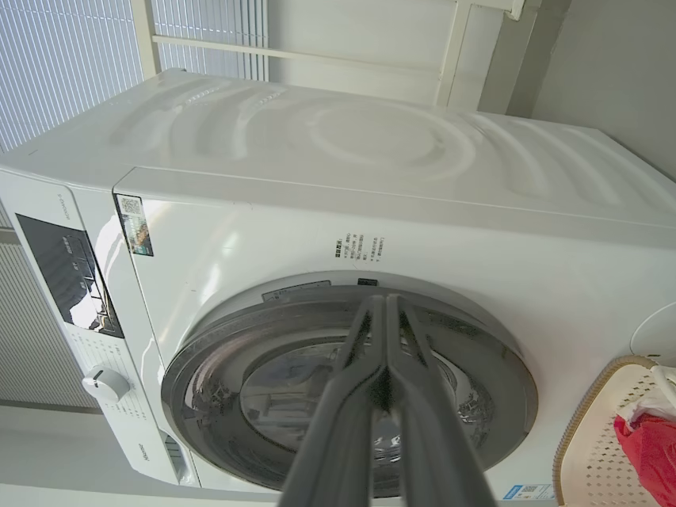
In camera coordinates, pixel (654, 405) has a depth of 0.422 m.
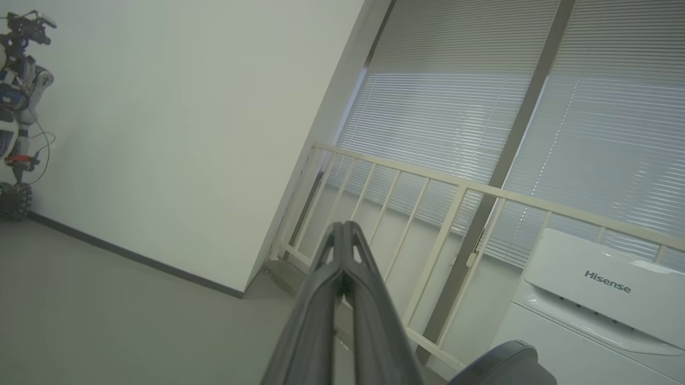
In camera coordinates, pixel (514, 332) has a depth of 0.427 m.
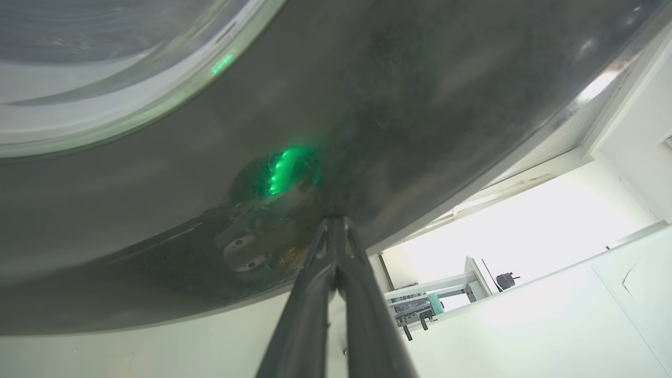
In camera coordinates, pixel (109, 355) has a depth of 0.387 m.
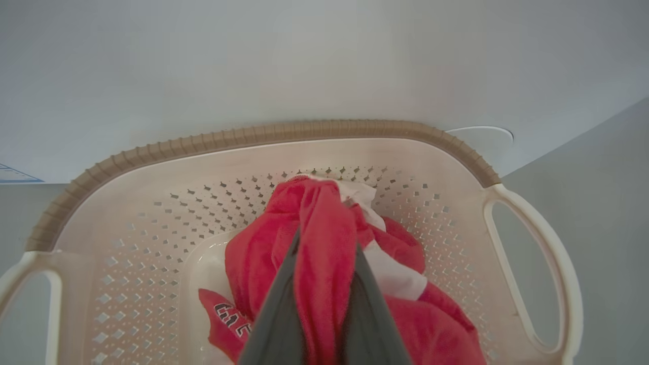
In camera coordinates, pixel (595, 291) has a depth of 0.271 m.
